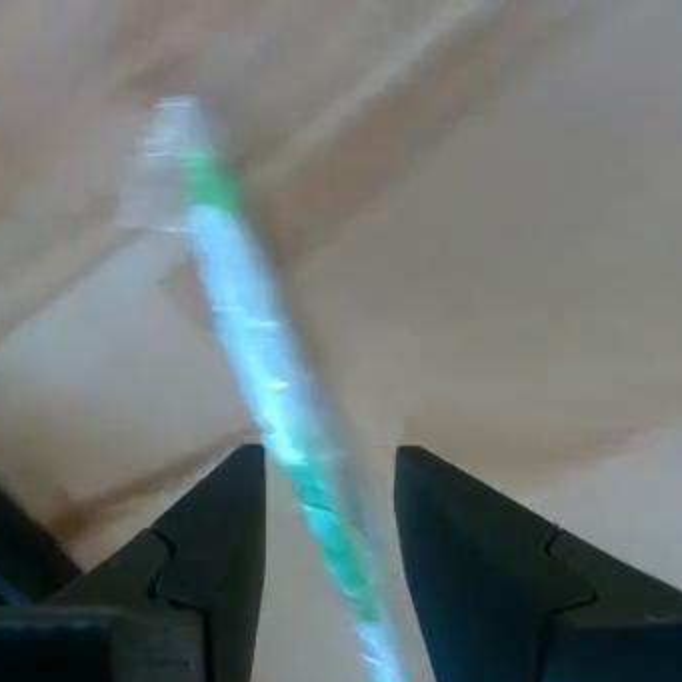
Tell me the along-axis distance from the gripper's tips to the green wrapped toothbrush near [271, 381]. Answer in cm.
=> about 4.7 cm
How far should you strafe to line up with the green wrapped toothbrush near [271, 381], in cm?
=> 0.9 cm left
